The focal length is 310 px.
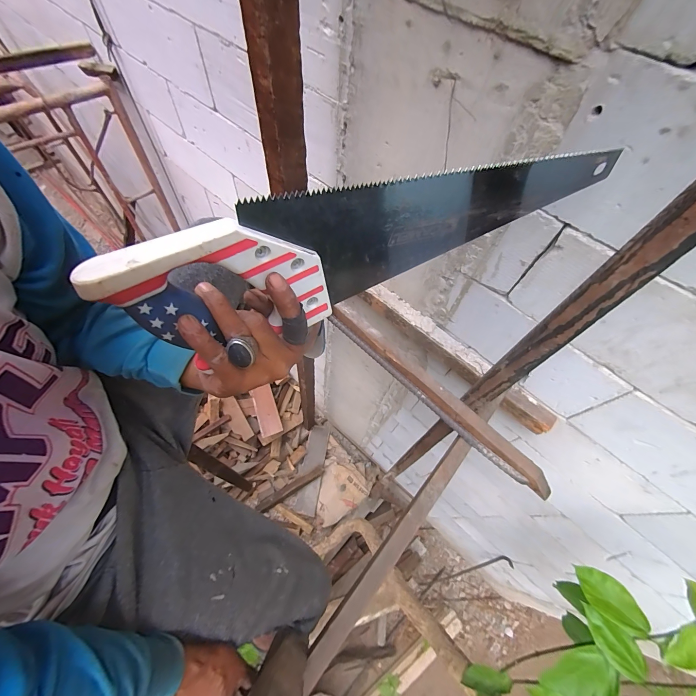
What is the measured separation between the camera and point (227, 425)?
6.797 feet

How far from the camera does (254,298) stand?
0.25 metres

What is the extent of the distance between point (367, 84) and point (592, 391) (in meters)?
0.78

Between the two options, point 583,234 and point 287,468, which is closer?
point 583,234

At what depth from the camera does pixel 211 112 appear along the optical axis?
96.6cm

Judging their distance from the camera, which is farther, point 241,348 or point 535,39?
point 535,39

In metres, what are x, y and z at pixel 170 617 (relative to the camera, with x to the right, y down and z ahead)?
(-0.231, 0.351, 0.399)

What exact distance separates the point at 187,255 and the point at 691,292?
26.30 inches

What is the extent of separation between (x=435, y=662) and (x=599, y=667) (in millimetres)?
1995

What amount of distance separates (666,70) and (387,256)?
41.3cm

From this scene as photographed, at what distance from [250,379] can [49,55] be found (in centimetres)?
172.4

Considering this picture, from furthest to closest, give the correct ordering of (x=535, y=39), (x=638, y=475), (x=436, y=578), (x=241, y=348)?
(x=436, y=578) → (x=638, y=475) → (x=535, y=39) → (x=241, y=348)

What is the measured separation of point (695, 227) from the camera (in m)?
0.27

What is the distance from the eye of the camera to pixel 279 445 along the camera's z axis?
2.23 meters

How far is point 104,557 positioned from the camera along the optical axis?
1.256ft

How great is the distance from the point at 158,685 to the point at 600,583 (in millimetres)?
761

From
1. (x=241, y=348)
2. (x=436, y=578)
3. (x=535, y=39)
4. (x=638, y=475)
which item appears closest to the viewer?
(x=241, y=348)

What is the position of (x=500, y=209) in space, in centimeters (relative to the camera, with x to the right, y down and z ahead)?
(16.4, -14.9, 33.0)

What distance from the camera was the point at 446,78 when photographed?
0.49m

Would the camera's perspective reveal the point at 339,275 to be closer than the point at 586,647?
Yes

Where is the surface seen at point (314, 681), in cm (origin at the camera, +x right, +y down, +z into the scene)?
(-5.2, 51.1, 47.0)

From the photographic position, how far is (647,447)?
656 mm

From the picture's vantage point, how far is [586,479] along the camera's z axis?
85.0cm
